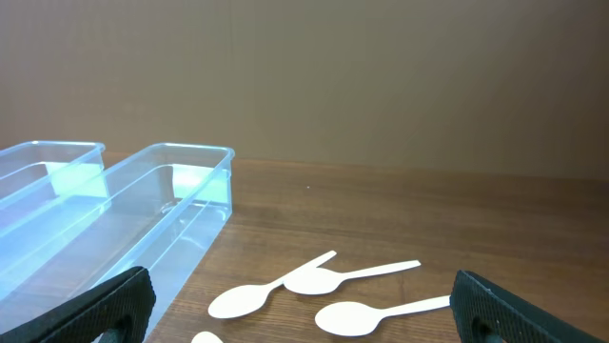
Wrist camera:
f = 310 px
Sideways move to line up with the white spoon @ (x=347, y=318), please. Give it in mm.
43 millimeters to the right
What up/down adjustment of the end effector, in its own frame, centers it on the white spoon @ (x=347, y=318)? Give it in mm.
179 millimeters down
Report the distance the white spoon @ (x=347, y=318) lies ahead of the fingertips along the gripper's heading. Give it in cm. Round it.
~14 centimeters
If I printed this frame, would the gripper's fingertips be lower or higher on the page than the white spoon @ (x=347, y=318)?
higher
